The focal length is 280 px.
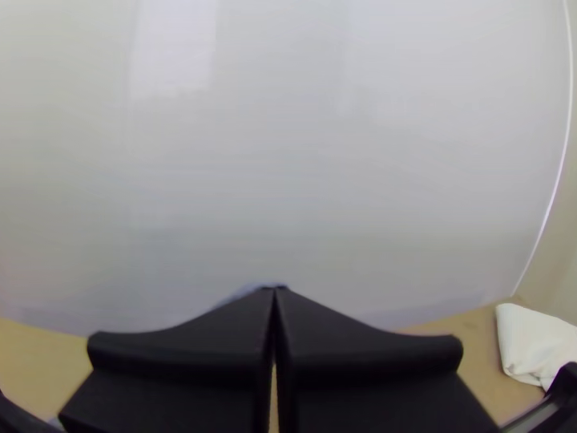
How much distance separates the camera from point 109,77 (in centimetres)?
28.8

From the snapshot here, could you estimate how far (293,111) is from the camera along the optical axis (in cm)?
36.9

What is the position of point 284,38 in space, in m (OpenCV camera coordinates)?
(-0.003, -0.245, 0.326)

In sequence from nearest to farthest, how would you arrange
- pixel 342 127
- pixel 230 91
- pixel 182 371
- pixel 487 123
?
pixel 182 371, pixel 230 91, pixel 342 127, pixel 487 123

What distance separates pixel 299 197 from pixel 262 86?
0.570ft

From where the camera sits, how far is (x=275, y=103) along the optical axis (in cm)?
36.0

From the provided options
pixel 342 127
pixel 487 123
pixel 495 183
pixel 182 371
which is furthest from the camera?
pixel 495 183

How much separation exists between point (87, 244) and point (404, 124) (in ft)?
1.834

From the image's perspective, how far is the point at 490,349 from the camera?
38.6 centimetres

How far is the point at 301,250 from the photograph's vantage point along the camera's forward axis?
0.457m

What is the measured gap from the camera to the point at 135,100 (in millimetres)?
312

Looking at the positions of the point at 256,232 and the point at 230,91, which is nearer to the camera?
the point at 230,91

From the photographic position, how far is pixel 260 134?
1.221ft

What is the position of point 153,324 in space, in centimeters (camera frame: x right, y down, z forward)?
(-25.1, 20.2, 44.5)

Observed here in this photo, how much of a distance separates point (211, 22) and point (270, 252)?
1.190 feet

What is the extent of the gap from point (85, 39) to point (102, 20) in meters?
0.037

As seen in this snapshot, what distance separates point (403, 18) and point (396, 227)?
37.4 cm

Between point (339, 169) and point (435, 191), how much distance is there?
216mm

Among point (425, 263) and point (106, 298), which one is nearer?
point (106, 298)

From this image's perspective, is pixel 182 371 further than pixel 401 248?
No

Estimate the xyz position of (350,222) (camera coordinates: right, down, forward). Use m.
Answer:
(0.105, 0.010, 0.458)

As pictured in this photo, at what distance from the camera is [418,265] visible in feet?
1.787

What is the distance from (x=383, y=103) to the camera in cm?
39.1
